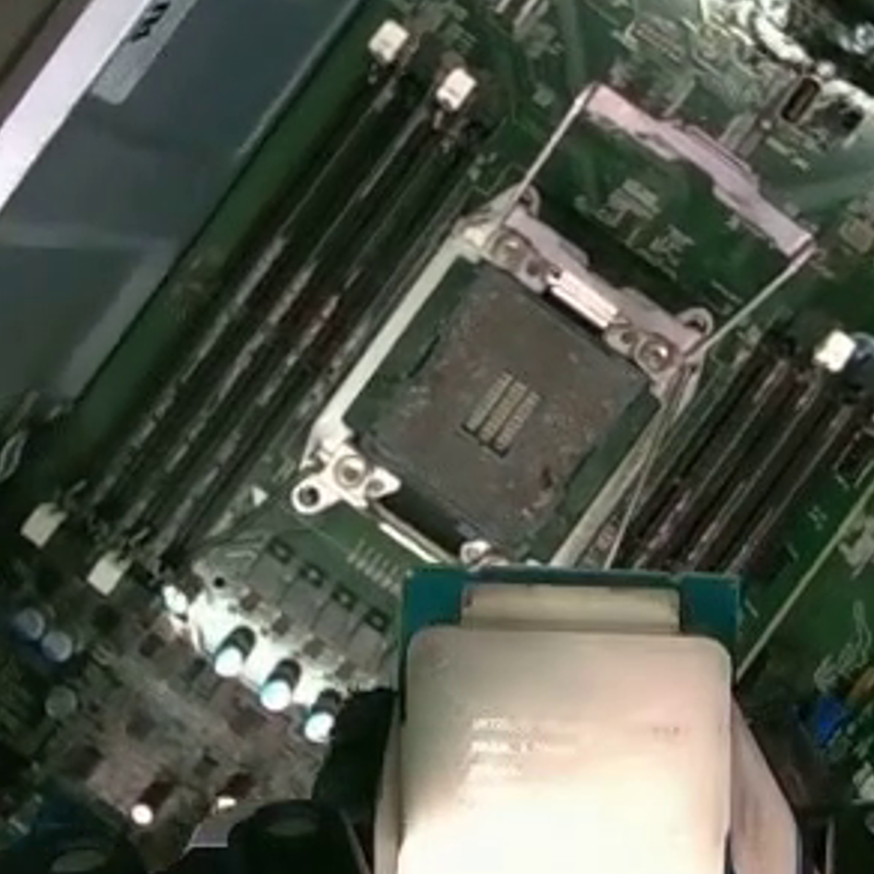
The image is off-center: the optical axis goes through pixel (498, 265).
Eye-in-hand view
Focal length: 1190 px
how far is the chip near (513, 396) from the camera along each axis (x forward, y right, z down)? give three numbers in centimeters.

(30.8, 0.4, 3.4)

